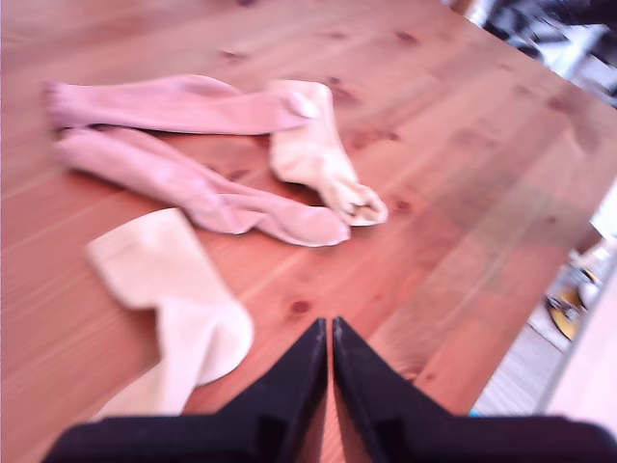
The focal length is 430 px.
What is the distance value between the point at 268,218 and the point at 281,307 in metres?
0.075

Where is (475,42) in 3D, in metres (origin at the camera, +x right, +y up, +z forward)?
(0.247, 0.298, 0.674)

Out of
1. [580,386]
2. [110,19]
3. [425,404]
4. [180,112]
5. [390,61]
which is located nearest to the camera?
[425,404]

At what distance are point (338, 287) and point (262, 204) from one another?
0.095m

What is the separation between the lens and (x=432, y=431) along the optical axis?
0.055m

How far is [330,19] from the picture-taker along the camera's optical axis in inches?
24.41

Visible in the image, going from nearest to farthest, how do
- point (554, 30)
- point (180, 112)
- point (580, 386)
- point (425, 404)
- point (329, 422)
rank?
point (425, 404)
point (329, 422)
point (580, 386)
point (180, 112)
point (554, 30)

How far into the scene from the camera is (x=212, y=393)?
0.950 ft

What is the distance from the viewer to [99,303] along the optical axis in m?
0.309

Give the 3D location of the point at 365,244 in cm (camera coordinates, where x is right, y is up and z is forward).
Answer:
(4.6, -0.7, 39.2)

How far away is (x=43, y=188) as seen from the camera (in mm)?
355

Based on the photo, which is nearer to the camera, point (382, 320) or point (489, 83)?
point (382, 320)

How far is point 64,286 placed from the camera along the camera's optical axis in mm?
310

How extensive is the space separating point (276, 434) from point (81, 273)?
0.987ft

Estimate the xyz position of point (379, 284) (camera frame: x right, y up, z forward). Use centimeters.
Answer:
(5.4, -4.0, 36.9)

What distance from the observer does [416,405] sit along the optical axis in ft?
0.270

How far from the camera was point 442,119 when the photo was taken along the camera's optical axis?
533 millimetres

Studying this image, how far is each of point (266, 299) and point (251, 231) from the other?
0.214 ft

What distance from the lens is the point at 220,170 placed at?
40.8 cm

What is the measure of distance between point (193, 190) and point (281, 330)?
0.133 metres

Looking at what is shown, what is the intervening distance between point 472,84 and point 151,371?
1.759 feet

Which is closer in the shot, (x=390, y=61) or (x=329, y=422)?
(x=329, y=422)
